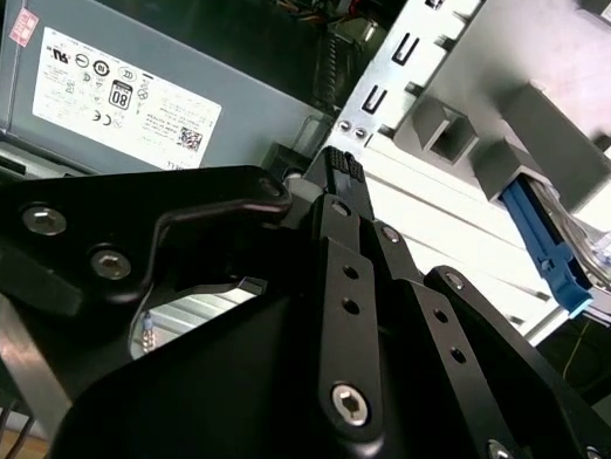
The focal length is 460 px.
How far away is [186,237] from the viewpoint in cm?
9.6

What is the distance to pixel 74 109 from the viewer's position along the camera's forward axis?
204 millimetres

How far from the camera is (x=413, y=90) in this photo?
0.350 m

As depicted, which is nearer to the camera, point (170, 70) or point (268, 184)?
point (268, 184)

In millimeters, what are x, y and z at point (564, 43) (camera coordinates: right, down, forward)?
(183, -131, 317)

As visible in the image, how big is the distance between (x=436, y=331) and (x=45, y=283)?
0.220 ft

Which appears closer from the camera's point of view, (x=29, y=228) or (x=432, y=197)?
(x=29, y=228)

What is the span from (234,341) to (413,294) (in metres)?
0.041

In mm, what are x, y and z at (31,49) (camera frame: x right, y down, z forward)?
(-115, -75, 189)

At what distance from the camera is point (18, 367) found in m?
0.071

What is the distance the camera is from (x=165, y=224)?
88 millimetres

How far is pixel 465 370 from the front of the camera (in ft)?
0.267

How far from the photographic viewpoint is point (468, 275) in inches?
17.88

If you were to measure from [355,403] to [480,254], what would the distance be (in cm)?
40.6

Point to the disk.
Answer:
(546,249)

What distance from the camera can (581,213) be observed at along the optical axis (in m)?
0.236

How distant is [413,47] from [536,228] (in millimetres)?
189

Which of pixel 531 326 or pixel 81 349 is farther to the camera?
pixel 531 326
